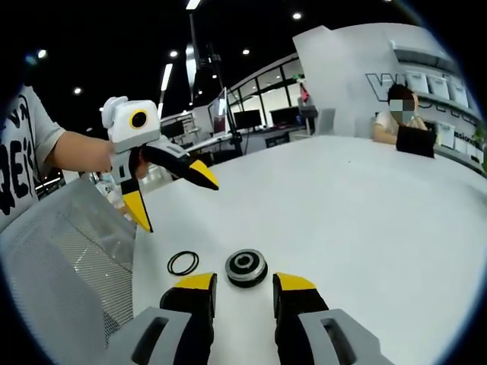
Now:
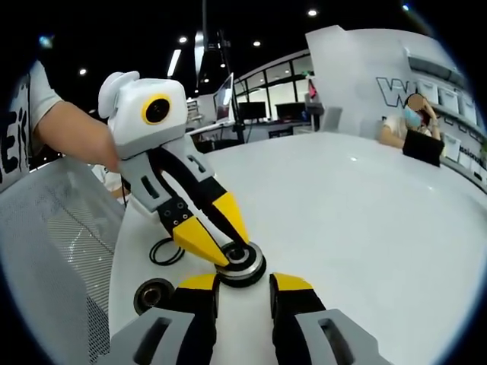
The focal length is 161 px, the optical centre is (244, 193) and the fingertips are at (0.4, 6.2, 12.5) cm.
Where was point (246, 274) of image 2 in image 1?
[250, 277]
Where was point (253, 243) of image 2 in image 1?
[255, 250]
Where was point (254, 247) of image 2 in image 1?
[257, 253]
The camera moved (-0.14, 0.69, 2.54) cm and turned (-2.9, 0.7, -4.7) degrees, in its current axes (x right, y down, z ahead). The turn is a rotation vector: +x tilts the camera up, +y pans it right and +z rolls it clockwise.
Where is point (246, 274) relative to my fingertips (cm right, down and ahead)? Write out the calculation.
Same point in image 1: (250, 277)
Lens distortion: small
With the camera's turn undone = (250, 277) rotated by (2.9, -0.7, 4.7) degrees = (242, 267)
Disparity in y = 267 - 274 = -7 px, too small to triangulate
Depth by eye: about 11.1 cm
Right of the camera: about 0.1 cm
Down from the camera: about 6.1 cm
Offset = (right, down, depth) - fingertips = (0.1, 6.1, 11.1) - (0.4, 6.2, 12.5) = (-0.3, -0.1, -1.4) cm
Is that point where the fingertips would close? yes
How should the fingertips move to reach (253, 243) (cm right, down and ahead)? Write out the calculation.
Same point in image 1: (255, 250)
Lens distortion: small
With the camera's turn undone = (255, 250) rotated by (2.9, -0.7, 4.7) degrees = (249, 242)
Disparity in x = 249 - 253 = -4 px, too small to triangulate
Depth by eye: about 13.8 cm
Right of the camera = (x - centre x) * depth / focal length = (253 - 244) * 13.8 / 161 = 0.8 cm
Down from the camera = (y - centre y) * depth / focal length = (243 - 193) * 13.8 / 161 = 4.3 cm
Offset = (right, down, depth) - fingertips = (0.8, 4.3, 13.8) - (0.4, 6.2, 12.5) = (0.4, -1.9, 1.3) cm
Is that point where the fingertips would close? maybe
